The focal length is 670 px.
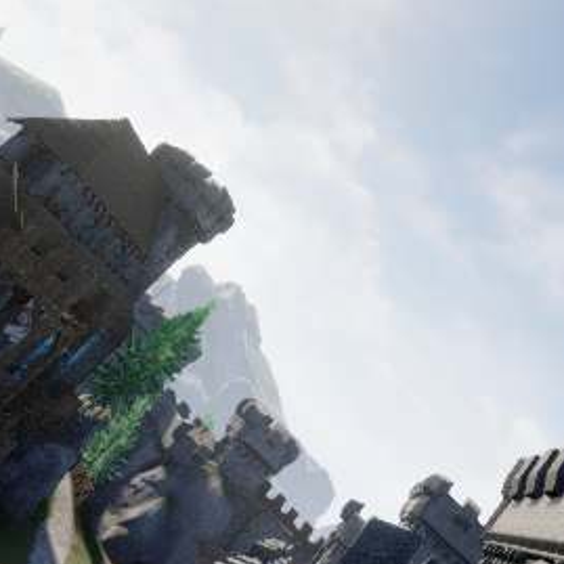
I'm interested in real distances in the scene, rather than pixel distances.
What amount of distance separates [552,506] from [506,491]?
8.14 meters

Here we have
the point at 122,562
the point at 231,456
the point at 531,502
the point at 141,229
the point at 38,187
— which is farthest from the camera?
the point at 231,456

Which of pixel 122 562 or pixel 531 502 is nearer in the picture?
pixel 531 502

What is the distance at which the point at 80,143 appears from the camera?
45793 millimetres

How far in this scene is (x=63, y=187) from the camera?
4421cm

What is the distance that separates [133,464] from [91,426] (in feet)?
71.7

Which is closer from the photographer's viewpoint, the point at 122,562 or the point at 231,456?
the point at 122,562

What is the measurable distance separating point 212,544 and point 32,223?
145 ft

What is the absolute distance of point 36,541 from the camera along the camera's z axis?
55.2m

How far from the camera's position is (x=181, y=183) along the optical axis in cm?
5949

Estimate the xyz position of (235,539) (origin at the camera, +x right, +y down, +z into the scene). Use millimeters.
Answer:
(-4306, 25117, 74857)

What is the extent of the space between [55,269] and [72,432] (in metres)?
27.8

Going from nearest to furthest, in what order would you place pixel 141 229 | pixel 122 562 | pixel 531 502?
pixel 531 502 < pixel 141 229 < pixel 122 562

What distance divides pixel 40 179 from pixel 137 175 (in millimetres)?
9322

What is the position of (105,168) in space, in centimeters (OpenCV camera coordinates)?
(-1214, -829, 4699)

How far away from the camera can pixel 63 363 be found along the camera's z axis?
5389 cm

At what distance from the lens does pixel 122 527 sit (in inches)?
2626

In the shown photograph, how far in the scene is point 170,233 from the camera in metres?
59.5

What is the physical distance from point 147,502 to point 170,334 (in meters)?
20.3

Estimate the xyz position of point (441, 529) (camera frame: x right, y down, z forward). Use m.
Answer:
(13.25, 19.35, 58.48)

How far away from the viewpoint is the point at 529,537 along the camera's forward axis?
73.1ft

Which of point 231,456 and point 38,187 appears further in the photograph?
point 231,456

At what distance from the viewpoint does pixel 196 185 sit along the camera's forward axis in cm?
5927
